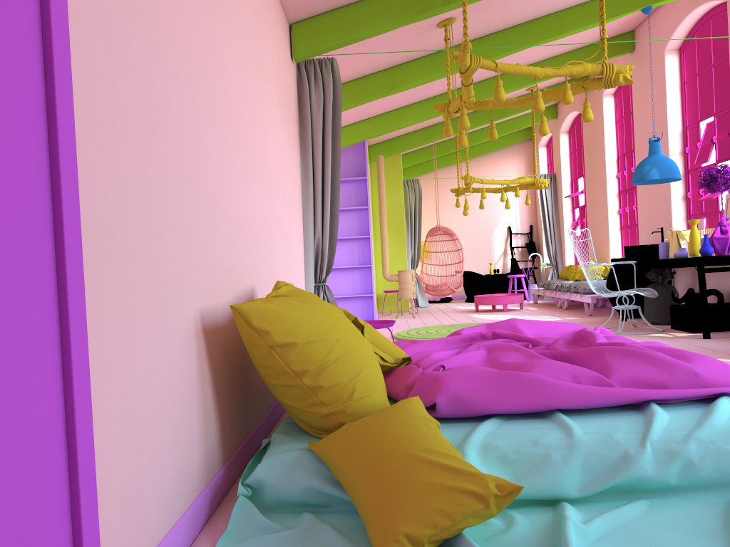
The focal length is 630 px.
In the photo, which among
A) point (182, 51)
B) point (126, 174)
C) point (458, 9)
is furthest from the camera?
point (458, 9)

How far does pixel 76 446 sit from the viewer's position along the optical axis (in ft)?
4.42

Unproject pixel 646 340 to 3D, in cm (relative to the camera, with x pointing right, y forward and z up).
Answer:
(285, 638, -60)

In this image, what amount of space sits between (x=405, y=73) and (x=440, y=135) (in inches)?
162

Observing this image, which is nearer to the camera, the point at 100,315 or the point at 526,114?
the point at 100,315

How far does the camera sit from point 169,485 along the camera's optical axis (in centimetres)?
190

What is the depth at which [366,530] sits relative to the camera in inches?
75.5

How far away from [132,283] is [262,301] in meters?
0.76

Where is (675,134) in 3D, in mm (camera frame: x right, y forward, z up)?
(4059, 8266, 1918)

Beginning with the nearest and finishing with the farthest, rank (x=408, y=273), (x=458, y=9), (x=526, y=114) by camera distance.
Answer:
(x=458, y=9), (x=408, y=273), (x=526, y=114)

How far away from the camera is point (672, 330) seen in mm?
7123

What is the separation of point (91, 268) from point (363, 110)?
7.68 metres

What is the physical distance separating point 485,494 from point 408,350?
163cm

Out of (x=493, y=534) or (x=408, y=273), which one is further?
(x=408, y=273)

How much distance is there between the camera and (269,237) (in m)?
3.83

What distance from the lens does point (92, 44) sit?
1535 millimetres

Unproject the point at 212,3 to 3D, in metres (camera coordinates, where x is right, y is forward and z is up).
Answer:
(-0.66, 2.74, 1.20)

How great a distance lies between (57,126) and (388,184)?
1111 cm

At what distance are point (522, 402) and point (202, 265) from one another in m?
1.36

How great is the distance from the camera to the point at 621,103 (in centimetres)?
1031

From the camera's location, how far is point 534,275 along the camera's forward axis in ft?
49.7

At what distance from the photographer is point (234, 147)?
302 cm

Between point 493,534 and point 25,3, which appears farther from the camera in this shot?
point 493,534
